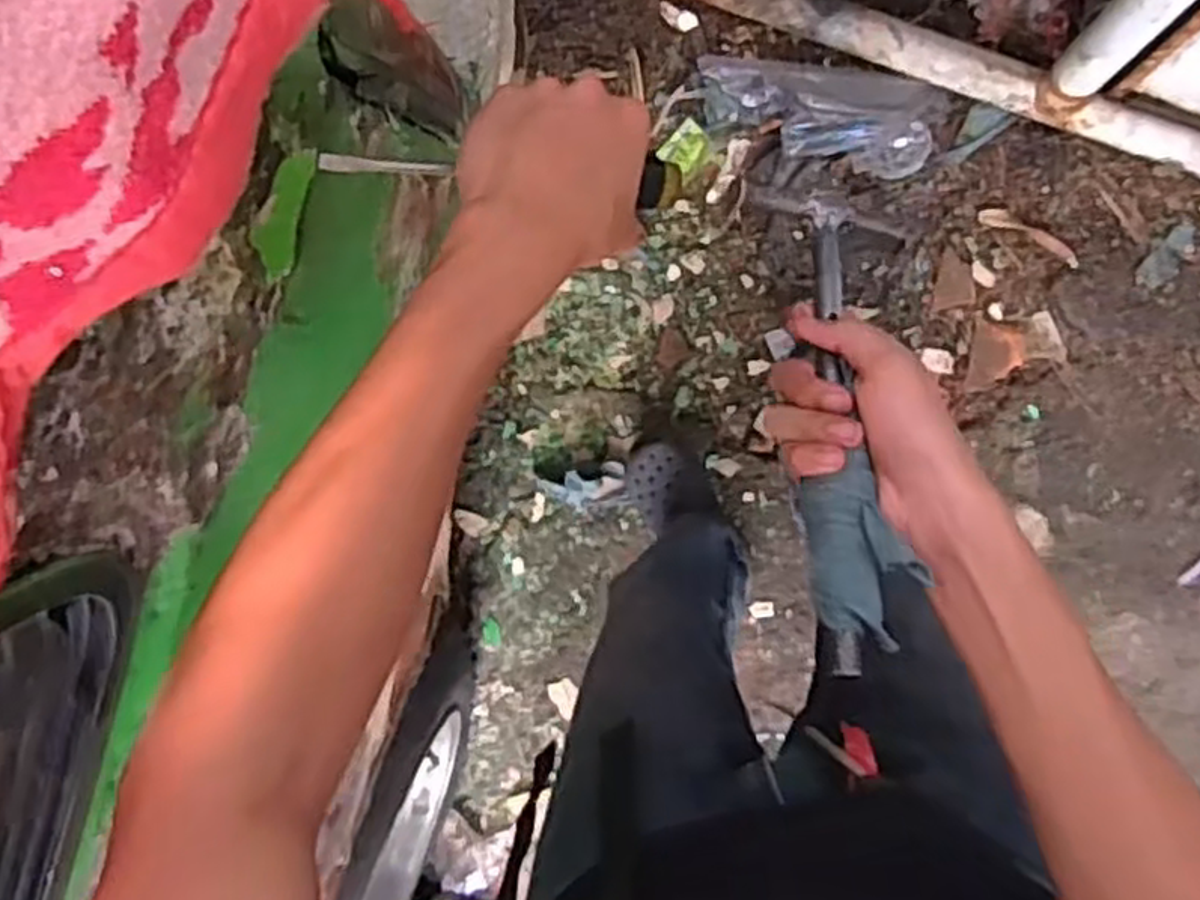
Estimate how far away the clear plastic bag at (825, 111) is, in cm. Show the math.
Edge pixels: (698, 84), (934, 139)
Actual size: about 30.8 cm
Size in the image = sqrt((934 - 698)^2 + (139 - 84)^2) = 242 px
Focal length: about 1030 px
Depth = focal length * actual size / size in the image = 1030 * 30.8 / 242 = 131.1 cm
